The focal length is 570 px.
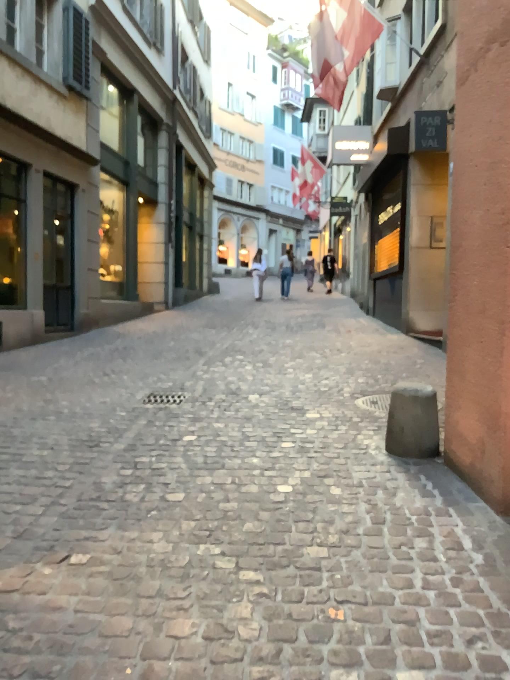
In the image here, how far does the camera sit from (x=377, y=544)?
2.42 meters

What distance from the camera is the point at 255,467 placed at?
3295 mm

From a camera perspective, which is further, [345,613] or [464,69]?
[464,69]

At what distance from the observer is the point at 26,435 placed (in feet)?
12.5

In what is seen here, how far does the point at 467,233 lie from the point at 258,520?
1811mm

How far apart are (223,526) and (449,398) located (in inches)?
57.5

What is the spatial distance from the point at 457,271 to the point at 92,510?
88.2 inches

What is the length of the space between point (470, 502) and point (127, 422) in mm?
2405

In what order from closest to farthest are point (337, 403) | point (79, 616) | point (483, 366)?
1. point (79, 616)
2. point (483, 366)
3. point (337, 403)

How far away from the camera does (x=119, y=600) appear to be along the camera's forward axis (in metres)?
2.03

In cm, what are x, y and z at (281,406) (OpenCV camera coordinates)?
(22, 60, 464)

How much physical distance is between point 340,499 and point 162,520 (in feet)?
2.89

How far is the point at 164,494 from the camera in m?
2.94

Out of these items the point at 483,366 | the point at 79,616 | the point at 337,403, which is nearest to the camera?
the point at 79,616

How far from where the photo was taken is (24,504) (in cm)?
281

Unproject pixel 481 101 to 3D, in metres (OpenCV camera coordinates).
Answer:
(1.16, -1.18, 2.92)

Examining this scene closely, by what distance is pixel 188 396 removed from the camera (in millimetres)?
4965

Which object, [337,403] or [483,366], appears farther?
[337,403]

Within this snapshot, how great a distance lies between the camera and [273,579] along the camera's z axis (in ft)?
7.08

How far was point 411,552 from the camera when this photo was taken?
2.35 metres

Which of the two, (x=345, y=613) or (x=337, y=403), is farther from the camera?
(x=337, y=403)

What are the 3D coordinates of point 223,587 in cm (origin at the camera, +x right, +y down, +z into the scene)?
(-11, 94, 211)

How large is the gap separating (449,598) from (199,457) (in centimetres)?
178
